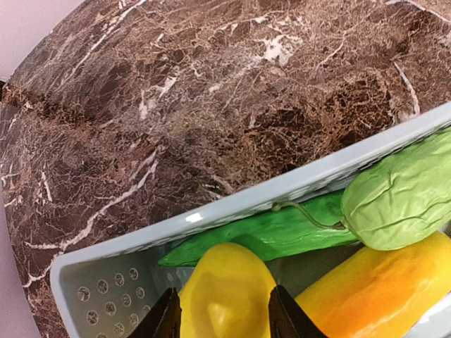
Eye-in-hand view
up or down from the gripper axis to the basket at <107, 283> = down
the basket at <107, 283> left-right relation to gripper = left
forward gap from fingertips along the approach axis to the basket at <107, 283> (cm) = 2.4
